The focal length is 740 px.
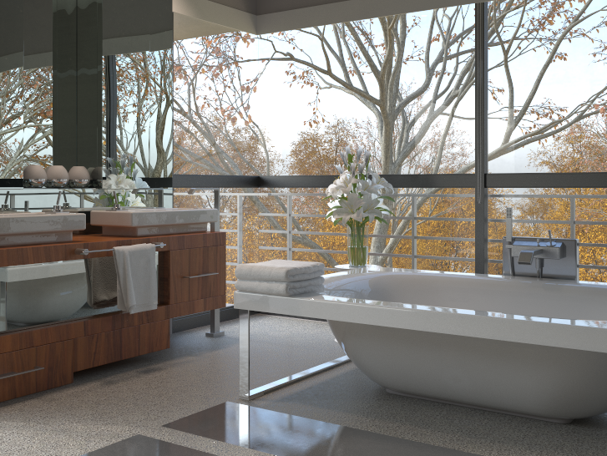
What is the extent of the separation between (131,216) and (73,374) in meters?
0.91

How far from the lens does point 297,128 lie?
8051 millimetres

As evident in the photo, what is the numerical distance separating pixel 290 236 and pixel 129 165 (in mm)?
5802

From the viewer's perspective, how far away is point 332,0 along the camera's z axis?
17.4 ft

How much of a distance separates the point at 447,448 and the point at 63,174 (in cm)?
265

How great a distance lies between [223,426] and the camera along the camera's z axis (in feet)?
10.2

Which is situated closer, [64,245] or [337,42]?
[64,245]

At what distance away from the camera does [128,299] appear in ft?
12.9

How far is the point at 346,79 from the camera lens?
65.4 ft

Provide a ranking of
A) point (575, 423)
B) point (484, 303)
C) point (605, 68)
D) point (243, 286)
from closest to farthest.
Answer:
point (575, 423) → point (243, 286) → point (484, 303) → point (605, 68)

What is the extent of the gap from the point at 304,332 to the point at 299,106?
11.9 ft

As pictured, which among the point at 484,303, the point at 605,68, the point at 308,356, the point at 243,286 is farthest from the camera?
the point at 605,68

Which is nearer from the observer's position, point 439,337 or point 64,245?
point 439,337

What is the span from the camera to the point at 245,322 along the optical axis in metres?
3.49

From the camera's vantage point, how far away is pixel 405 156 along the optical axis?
18382 millimetres

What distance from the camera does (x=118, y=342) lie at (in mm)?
4024

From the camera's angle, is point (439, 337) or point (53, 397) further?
point (53, 397)

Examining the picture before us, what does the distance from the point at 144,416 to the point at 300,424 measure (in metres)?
0.69

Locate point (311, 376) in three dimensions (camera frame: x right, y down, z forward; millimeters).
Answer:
(43, 776, 3940)

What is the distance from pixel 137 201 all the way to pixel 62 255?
1081mm

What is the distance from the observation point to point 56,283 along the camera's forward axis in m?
3.73

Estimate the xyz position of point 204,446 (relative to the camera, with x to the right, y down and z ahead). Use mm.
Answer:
(-378, 835, 2885)

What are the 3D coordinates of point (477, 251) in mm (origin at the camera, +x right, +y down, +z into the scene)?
(1122, 152, 4814)
